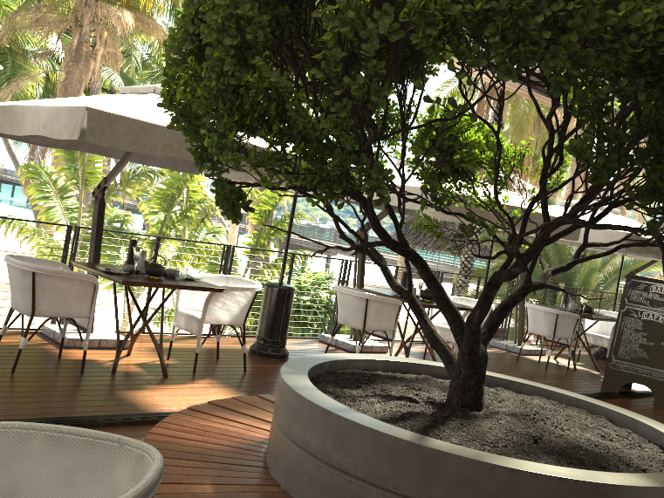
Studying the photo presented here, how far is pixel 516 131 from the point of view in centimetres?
1543

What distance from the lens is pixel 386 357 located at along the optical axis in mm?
3692

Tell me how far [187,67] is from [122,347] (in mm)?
4161

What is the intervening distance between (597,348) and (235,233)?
855 inches

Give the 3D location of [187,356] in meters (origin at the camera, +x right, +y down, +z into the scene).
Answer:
(-1.31, 0.97, 7.02)

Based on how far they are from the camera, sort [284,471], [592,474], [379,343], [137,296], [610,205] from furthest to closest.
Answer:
[137,296] → [379,343] → [284,471] → [610,205] → [592,474]

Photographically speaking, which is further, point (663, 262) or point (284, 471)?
point (284, 471)

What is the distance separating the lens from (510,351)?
11.2 metres

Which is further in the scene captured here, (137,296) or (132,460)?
(137,296)

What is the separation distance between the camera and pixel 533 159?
4960cm

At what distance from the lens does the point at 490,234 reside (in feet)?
5.96

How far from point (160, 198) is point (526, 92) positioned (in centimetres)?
710

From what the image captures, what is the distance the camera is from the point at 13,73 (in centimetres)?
2549

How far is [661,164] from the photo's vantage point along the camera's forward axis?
1667 mm

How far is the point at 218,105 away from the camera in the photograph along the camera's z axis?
2067 mm

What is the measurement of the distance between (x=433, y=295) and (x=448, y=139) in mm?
1248

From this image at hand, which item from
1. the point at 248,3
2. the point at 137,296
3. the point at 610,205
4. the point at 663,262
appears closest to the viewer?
the point at 248,3

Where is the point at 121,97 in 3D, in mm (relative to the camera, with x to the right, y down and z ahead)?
(-1560, -1125, 5655)

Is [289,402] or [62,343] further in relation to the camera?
[62,343]

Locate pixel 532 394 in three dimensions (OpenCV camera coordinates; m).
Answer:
(0.92, 0.67, 3.63)

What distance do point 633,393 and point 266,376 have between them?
476 cm

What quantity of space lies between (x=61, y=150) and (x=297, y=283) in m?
5.09

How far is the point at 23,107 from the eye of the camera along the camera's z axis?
535 cm
